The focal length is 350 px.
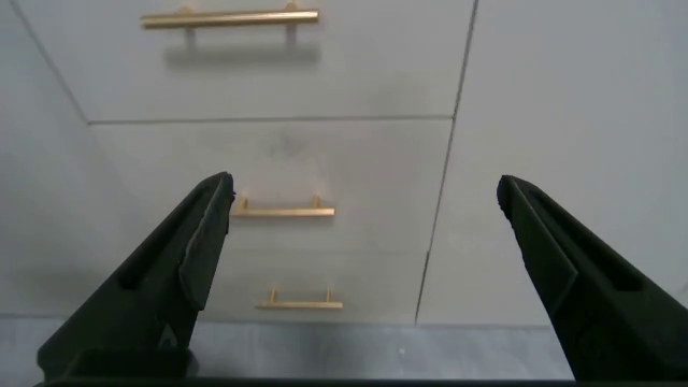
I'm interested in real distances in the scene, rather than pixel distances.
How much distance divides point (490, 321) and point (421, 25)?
22.68 inches

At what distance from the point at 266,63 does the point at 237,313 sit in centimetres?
50.1

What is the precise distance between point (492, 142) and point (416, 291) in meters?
0.307

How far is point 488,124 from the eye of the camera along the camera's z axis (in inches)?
14.30

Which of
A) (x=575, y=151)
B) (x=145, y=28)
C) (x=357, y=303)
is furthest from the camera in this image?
(x=357, y=303)

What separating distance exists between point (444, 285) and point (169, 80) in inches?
19.15

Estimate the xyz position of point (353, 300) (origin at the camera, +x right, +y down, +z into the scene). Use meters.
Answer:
(0.020, 0.189, 0.609)

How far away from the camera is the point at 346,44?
1.011 feet

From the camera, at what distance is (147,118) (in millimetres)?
365

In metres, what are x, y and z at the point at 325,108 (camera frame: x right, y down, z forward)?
(-0.017, -0.084, 0.352)

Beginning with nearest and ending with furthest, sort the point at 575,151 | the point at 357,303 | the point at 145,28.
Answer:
1. the point at 145,28
2. the point at 575,151
3. the point at 357,303

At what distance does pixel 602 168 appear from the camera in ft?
1.332

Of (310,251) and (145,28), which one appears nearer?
(145,28)

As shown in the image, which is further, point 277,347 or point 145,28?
point 277,347

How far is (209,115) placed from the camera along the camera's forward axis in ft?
1.183

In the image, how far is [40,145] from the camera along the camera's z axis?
0.397 metres

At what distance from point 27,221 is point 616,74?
2.429 feet

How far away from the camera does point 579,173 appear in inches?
16.23

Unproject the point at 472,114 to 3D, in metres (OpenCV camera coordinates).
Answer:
(0.132, -0.078, 0.355)

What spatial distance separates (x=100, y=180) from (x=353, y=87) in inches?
13.14

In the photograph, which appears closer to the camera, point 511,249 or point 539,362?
point 511,249

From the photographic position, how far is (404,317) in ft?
2.146

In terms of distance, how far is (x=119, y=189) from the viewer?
1.448ft
